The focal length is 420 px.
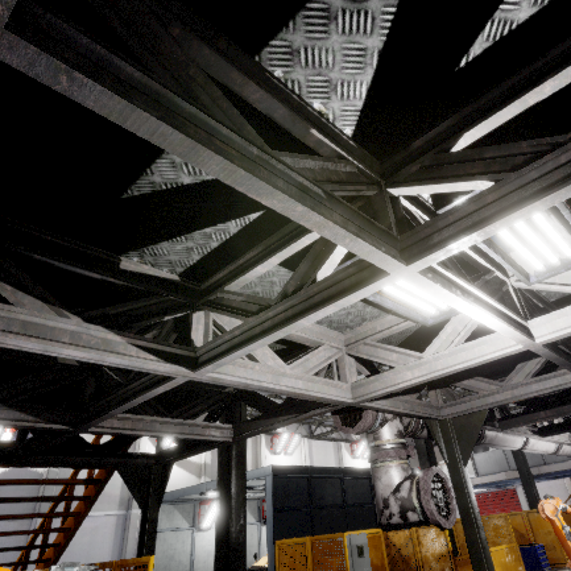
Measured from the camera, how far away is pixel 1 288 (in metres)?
2.79

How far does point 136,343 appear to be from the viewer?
10.8ft

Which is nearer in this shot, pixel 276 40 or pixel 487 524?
pixel 276 40

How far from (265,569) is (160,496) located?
14.5 metres

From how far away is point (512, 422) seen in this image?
7.14 metres

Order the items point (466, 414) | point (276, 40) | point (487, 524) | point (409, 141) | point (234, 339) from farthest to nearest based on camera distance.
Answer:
1. point (487, 524)
2. point (466, 414)
3. point (234, 339)
4. point (409, 141)
5. point (276, 40)

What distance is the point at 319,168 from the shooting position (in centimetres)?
209

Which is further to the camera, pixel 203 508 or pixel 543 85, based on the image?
pixel 203 508

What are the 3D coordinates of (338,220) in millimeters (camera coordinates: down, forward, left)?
(-319, 1998, -259)

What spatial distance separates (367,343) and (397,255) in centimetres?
264

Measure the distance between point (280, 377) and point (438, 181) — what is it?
2562 mm

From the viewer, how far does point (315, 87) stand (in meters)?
2.14

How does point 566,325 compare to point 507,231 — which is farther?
point 566,325

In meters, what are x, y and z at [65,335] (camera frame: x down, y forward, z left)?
(0.31, 2.96, 1.44)

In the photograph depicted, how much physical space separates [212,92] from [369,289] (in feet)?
4.50

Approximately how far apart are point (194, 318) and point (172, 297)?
10.1 inches

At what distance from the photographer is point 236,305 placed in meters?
3.41

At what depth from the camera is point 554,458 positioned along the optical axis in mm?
23281

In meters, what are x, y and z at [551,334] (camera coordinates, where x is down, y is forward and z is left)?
(0.39, 3.41, -2.22)

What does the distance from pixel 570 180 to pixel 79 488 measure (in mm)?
23871

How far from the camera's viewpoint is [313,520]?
16.8 metres

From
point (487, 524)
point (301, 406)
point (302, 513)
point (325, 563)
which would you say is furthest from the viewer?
point (302, 513)

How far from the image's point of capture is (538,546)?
615 inches
